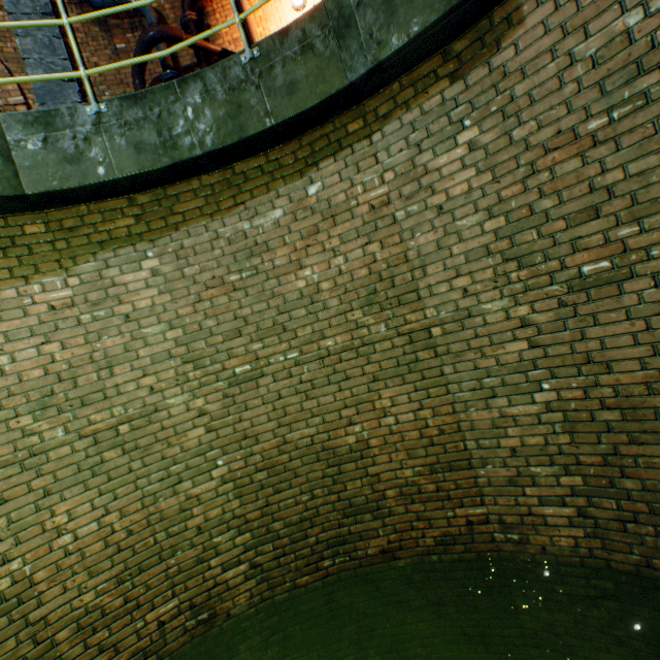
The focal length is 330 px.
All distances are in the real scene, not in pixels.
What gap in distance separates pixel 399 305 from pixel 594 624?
126 inches

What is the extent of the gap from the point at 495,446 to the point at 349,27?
3678mm

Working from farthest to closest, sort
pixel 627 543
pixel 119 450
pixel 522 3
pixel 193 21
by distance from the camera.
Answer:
pixel 193 21
pixel 119 450
pixel 627 543
pixel 522 3

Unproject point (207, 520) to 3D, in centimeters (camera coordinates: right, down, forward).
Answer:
(-122, 190, 329)

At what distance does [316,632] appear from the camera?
136 inches

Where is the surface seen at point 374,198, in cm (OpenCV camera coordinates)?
(41, -121, 304)

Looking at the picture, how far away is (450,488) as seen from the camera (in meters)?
3.17

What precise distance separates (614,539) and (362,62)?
4.28m

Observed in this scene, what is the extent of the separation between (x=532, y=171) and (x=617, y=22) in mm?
857

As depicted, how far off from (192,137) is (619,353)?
12.6 feet

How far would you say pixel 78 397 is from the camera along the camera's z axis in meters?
3.03

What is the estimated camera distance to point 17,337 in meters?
2.88

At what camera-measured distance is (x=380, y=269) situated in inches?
122

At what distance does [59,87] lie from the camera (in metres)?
5.69

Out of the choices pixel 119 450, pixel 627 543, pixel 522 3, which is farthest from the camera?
pixel 119 450

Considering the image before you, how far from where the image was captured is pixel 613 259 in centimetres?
226

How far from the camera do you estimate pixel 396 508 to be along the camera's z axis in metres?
3.35

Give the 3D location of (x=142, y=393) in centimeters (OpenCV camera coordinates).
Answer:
(-181, 61, 320)

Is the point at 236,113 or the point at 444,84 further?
the point at 236,113

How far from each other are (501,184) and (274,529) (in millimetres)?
3814

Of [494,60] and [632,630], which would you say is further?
[632,630]

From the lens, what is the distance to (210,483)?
10.9 ft

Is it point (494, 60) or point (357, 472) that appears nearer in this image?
point (494, 60)
